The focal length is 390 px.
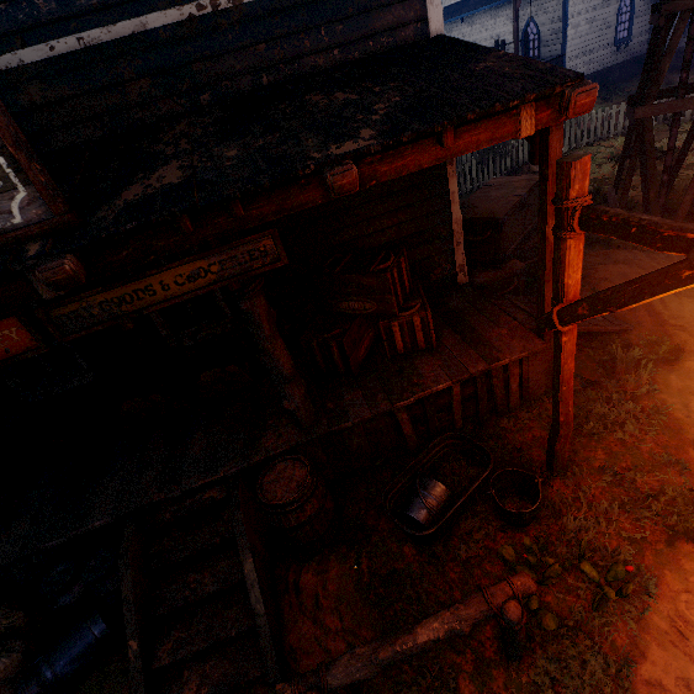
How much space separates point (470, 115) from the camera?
2.82 metres

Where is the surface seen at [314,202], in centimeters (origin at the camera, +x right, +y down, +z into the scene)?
(-25, -113, 306)

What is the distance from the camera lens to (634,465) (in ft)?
14.1

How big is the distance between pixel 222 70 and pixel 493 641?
6074 millimetres

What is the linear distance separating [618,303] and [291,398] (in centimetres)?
306

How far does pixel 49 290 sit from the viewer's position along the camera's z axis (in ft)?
9.43

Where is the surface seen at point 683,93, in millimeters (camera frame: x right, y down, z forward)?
(5956, -4503, 6788)

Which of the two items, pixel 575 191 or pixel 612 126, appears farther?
pixel 612 126

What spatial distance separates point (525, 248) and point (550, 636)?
602 cm

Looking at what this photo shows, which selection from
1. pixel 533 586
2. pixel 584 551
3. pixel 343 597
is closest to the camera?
pixel 533 586

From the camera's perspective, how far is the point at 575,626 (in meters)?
3.35

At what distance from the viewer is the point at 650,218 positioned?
2.32 meters

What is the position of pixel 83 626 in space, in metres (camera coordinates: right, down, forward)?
(-2.66, 2.81, 4.08)

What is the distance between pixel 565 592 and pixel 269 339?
3.55 metres

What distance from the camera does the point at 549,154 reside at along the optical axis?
3.59 m

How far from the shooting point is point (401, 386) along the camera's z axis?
15.6 feet

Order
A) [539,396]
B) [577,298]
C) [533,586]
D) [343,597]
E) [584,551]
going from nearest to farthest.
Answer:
1. [533,586]
2. [577,298]
3. [584,551]
4. [343,597]
5. [539,396]

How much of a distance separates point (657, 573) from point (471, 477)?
5.94 feet

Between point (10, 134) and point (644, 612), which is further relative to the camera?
point (644, 612)

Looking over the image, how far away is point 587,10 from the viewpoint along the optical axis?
18.0 metres

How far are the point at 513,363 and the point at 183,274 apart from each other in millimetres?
3798

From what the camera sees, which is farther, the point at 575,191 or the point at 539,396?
the point at 539,396

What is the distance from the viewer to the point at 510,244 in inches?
270
